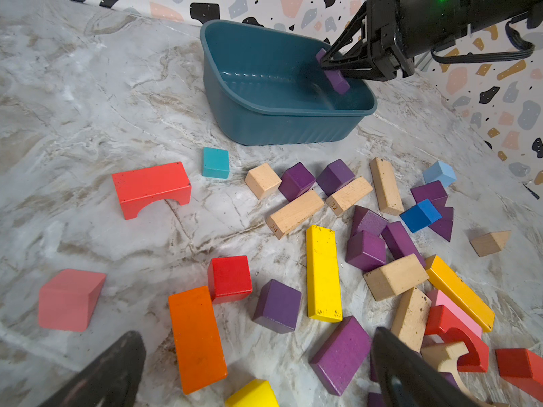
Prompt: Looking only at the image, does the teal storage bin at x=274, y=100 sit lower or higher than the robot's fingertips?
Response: Higher.

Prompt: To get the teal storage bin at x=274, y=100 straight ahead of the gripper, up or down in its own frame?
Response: Up.

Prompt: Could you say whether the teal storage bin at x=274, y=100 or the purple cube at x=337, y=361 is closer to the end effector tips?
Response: The purple cube.

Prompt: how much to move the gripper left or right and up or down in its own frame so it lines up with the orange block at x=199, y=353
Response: Left 3.9 centimeters, down 6.0 centimeters.

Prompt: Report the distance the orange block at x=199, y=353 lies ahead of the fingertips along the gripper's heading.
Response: 3.2 centimeters.

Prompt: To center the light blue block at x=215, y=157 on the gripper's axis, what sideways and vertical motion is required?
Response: Left 4.7 centimeters, up 2.2 centimeters.

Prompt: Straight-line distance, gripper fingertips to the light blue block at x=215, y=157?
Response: 19.0 centimeters.

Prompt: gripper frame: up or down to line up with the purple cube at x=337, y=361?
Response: Down.

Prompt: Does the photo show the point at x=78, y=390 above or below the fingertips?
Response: Below.

